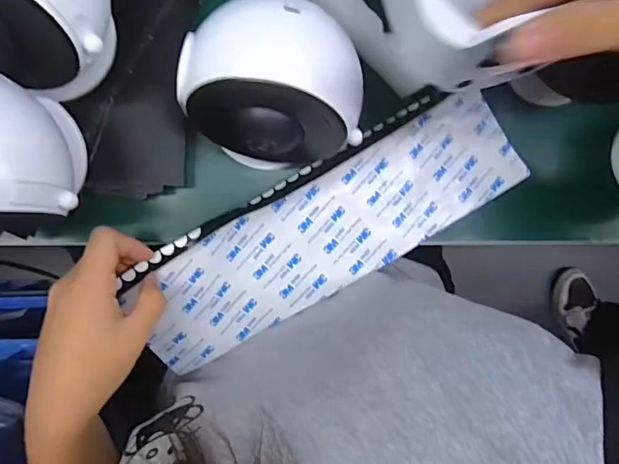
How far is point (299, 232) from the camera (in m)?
0.361
